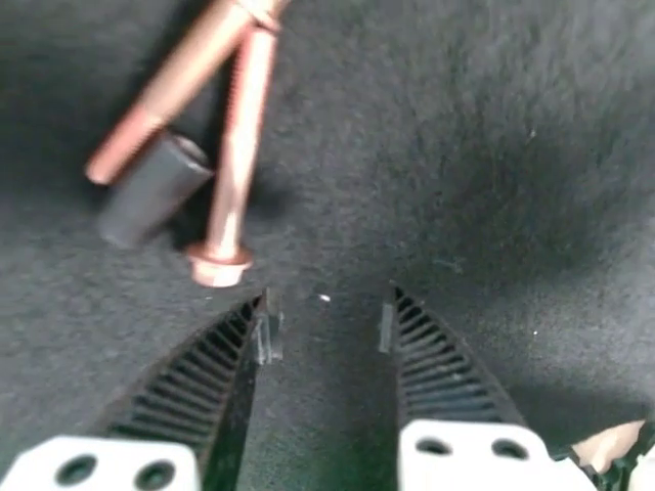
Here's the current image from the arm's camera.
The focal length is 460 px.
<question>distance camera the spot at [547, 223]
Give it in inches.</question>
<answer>6.2in</answer>
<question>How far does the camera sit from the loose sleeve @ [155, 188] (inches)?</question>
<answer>5.3in</answer>
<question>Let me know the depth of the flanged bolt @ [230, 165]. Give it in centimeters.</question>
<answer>13.8cm</answer>
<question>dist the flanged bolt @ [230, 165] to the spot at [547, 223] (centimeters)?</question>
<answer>10.7cm</answer>
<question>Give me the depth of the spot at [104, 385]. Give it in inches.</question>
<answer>7.0in</answer>
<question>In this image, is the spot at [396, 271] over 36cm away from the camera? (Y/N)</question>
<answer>N</answer>
